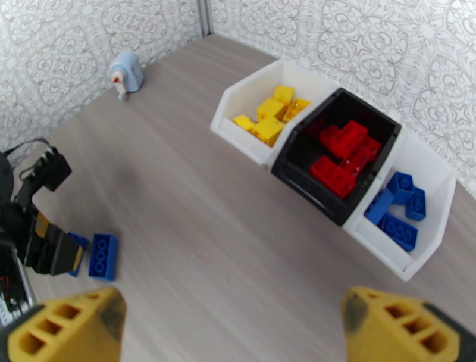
Q: Quick question: up or down in the image to get the gripper closer to the black bin at [343, 107]?
A. up
B. down
A: A. up
Q: Of the two objects the yellow brick at [270, 108] and the red lego at [323, 170], which is at the smaller distance from the gripper's fingertips?
A. the red lego
B. the yellow brick
A: A. the red lego
Q: Against the black bin at [343, 107], is the yellow brick at [270, 108] positioned right or left in this shot?
A. left
B. right
A: A. left
Q: Will the fingertips stop short of the black bin at [343, 107] if the gripper is pushed forward 770 mm?
A. Yes
B. No
A: B. No
